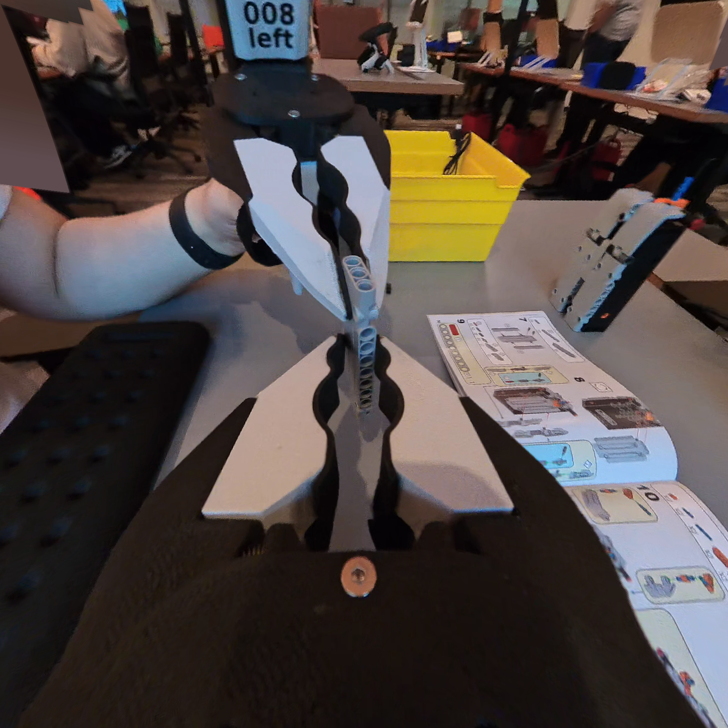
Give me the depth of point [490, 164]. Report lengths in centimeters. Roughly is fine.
Roughly 39 centimeters from the viewpoint.
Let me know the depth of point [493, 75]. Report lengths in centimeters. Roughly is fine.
Close to 327 centimeters.
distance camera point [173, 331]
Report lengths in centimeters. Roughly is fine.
About 26 centimeters.
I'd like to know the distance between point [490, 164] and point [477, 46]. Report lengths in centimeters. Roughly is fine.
Around 605 centimeters.
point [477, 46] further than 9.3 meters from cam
Nope.
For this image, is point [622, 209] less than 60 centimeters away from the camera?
Yep.
